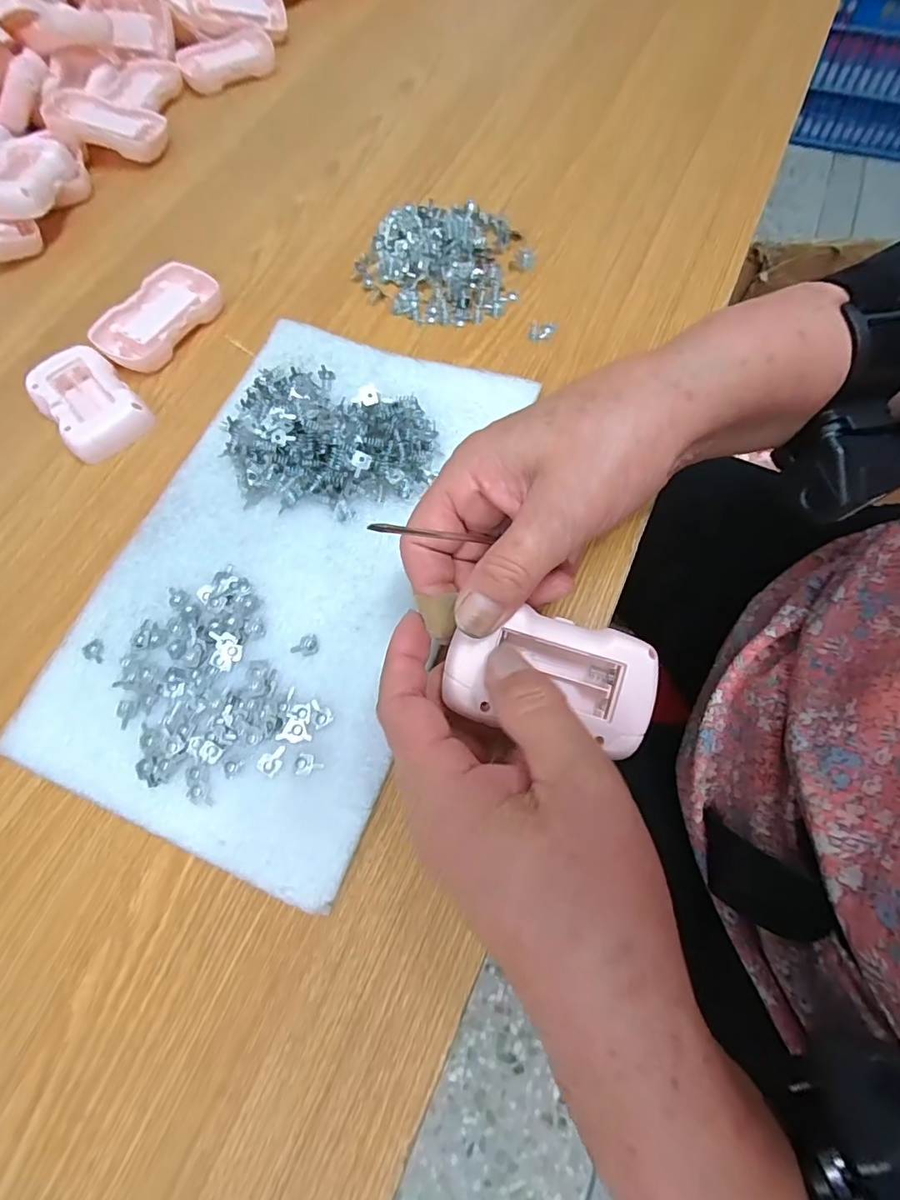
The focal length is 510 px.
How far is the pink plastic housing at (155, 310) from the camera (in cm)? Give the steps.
Edges: (112, 362), (206, 272)
Actual size ≈ 9.3 cm
Apparent size = √((206 - 112)² + (362 - 272)²) = 130 px
Depth = focal length · actual size / apparent size = 510 · 9.3 / 130 = 36.5 cm
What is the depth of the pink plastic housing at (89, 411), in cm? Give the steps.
Edges: (53, 355), (125, 449)
Actual size ≈ 7.7 cm
Apparent size = √((125 - 53)² + (449 - 355)²) = 118 px
Depth = focal length · actual size / apparent size = 510 · 7.7 / 118 = 33.3 cm
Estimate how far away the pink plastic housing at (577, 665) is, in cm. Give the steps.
Edges: (447, 650), (654, 709)
Actual size ≈ 9.0 cm
Apparent size = √((654 - 447)² + (709 - 650)²) = 215 px
Depth = focal length · actual size / apparent size = 510 · 9.0 / 215 = 21.3 cm
